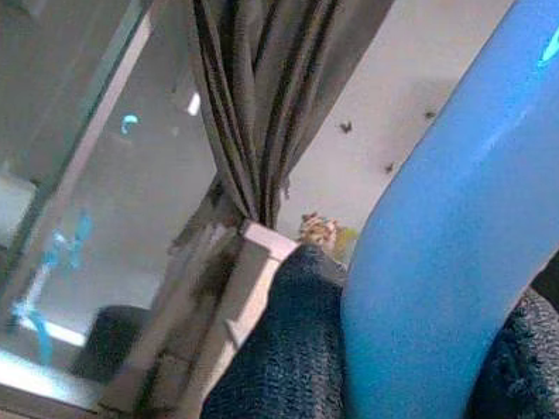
* **the handle located at (x=487, y=226) to the surface at (x=549, y=216) straight line:** 0.8 cm
* **depth of the handle located at (x=487, y=226):** 6.4 cm
* **distance between the surface at (x=465, y=347) and the surface at (x=419, y=368):** 0.6 cm
* **estimated depth of the surface at (x=514, y=81):** 6.4 cm
* **depth reading for the surface at (x=496, y=367):** 6.4 cm
* **the surface at (x=549, y=216) observed depth:** 6.5 cm
* **the surface at (x=514, y=81) to the surface at (x=541, y=330) dist:** 3.0 cm
* **real distance the surface at (x=319, y=357) to the surface at (x=496, y=367):** 2.1 cm
